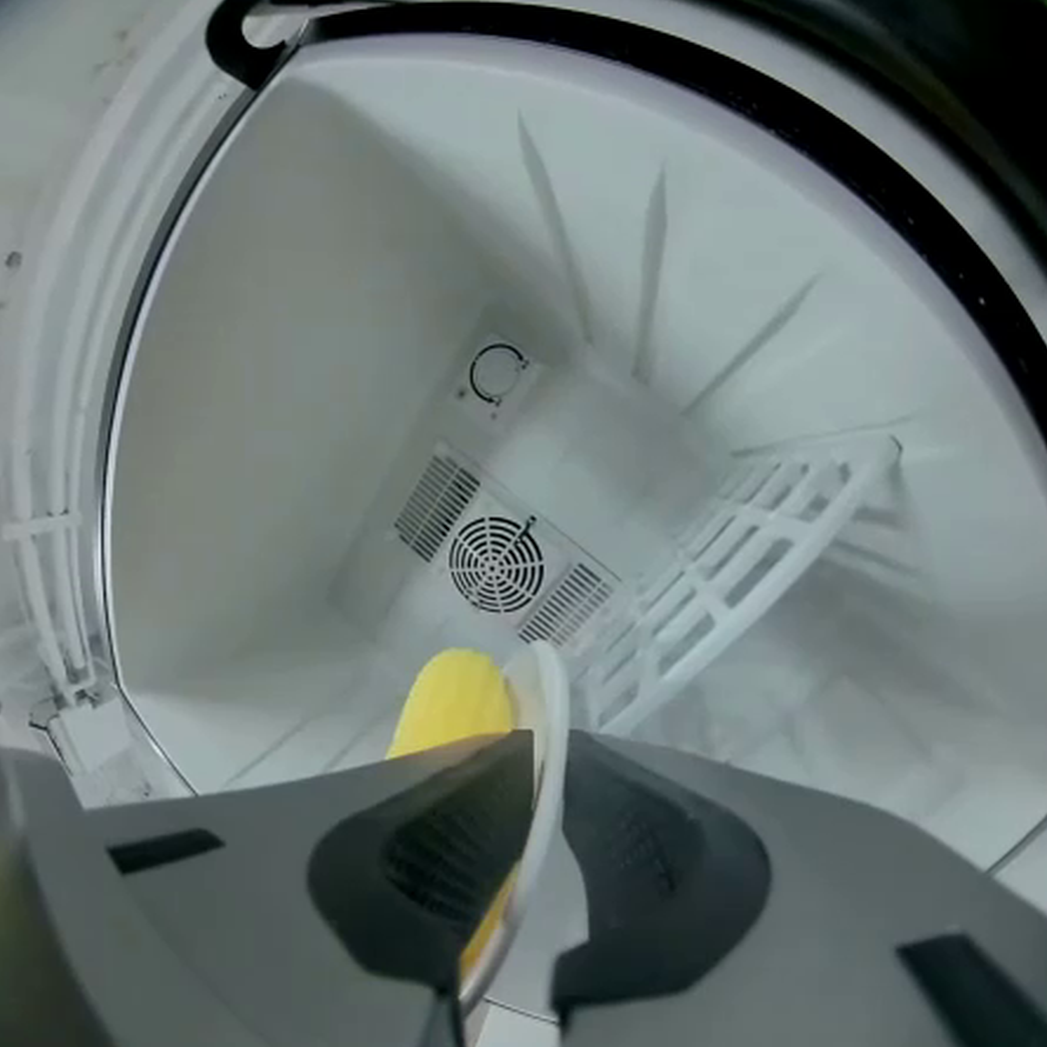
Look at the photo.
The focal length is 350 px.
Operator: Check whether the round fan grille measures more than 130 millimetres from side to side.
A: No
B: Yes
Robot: A
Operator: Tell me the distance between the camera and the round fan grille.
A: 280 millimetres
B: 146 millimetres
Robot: A
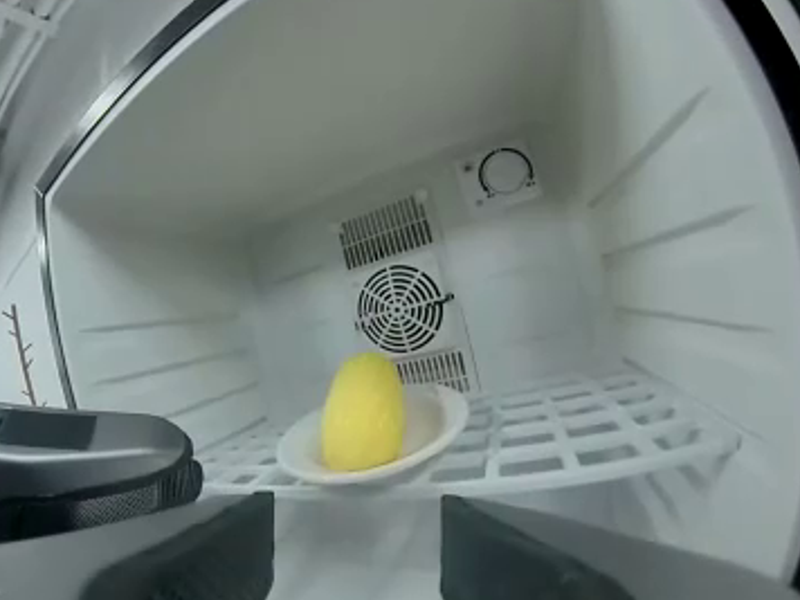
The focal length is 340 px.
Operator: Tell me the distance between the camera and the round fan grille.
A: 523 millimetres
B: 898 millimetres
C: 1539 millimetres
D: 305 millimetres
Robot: D
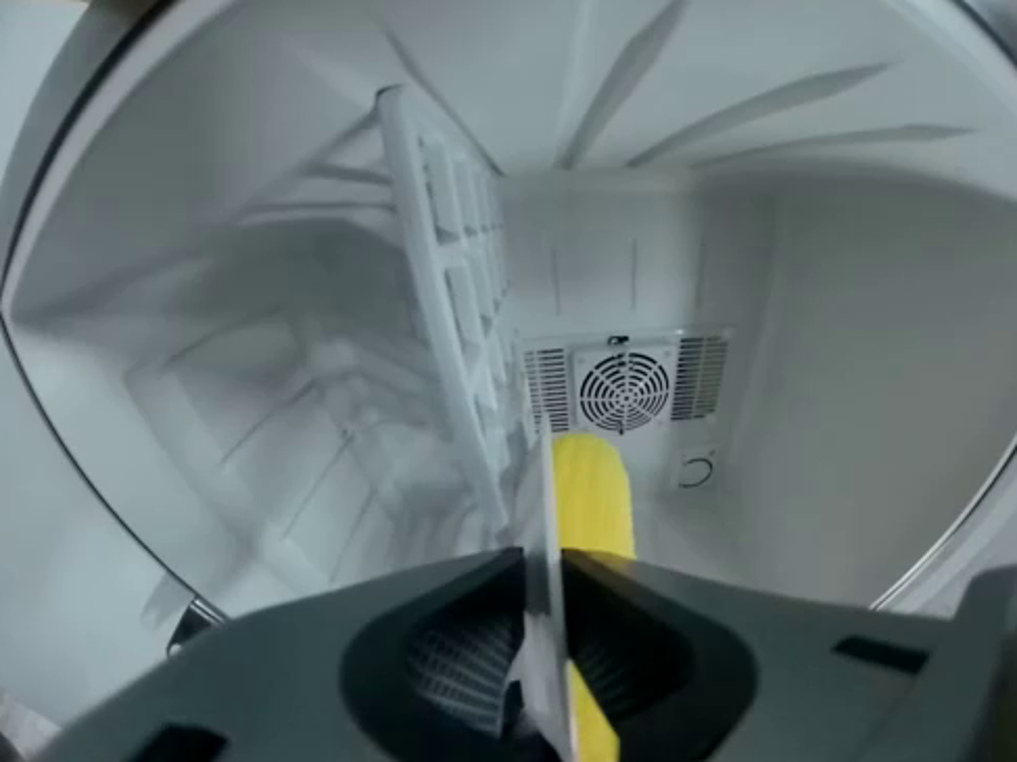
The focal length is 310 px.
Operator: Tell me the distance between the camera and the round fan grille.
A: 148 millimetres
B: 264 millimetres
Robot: B
